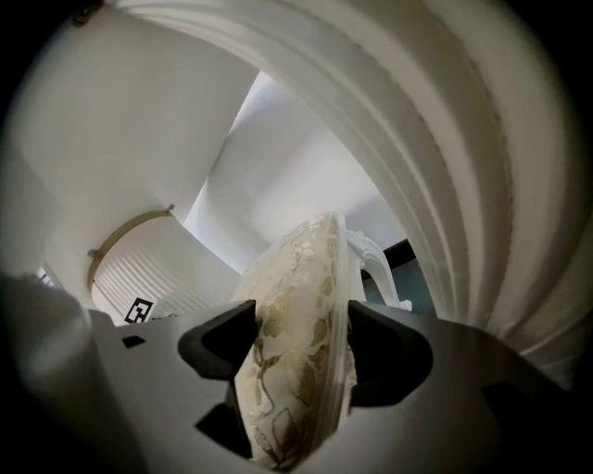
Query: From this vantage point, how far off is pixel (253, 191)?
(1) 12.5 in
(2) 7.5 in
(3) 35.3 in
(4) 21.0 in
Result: 4
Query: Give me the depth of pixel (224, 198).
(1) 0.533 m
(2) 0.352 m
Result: 1
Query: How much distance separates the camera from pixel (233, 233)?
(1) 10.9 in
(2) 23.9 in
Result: 2
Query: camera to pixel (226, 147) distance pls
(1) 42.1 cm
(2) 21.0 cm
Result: 1
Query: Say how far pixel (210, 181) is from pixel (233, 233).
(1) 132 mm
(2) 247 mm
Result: 2
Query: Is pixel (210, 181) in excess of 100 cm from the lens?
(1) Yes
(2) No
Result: 2
